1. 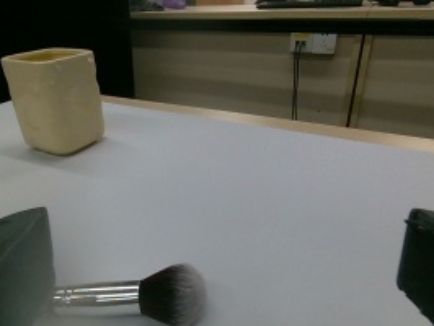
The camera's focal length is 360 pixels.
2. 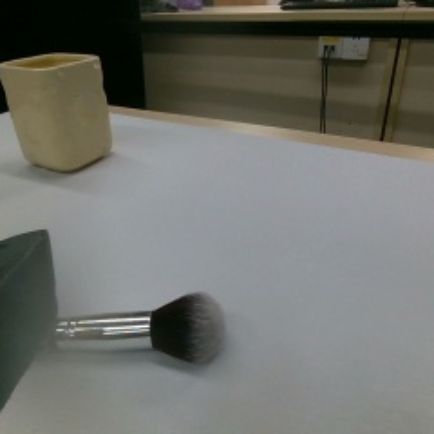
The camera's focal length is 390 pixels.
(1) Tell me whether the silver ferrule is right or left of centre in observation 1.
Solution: left
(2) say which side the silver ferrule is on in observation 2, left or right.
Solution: left
